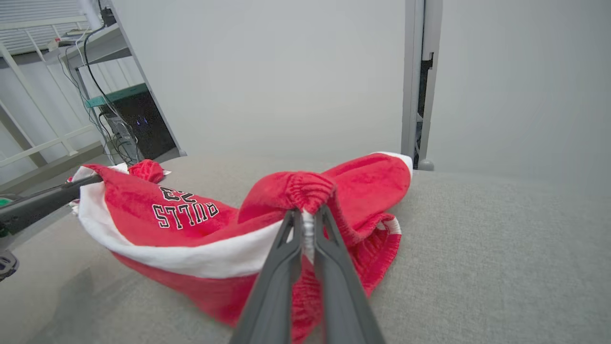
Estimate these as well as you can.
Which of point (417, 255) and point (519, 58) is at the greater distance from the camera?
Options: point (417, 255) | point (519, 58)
point (519, 58)
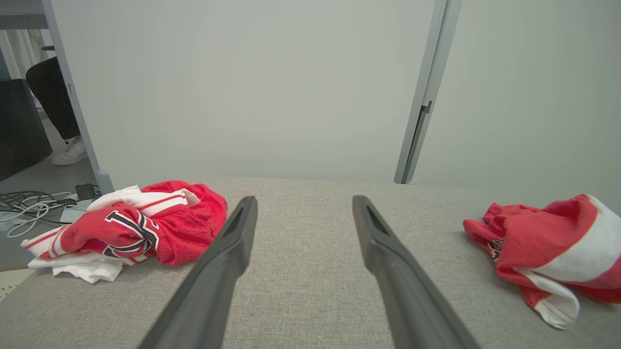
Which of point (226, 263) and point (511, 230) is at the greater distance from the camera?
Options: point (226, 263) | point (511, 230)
point (511, 230)
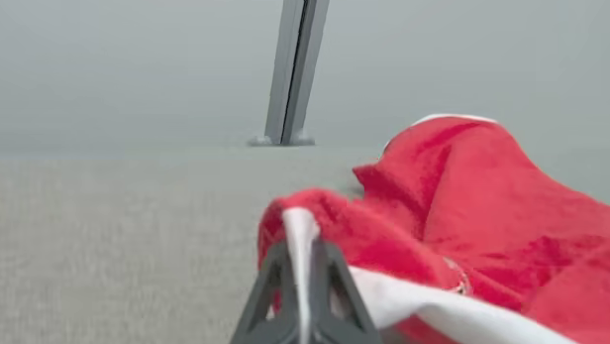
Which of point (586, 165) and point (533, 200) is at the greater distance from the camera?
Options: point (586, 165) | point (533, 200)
point (586, 165)
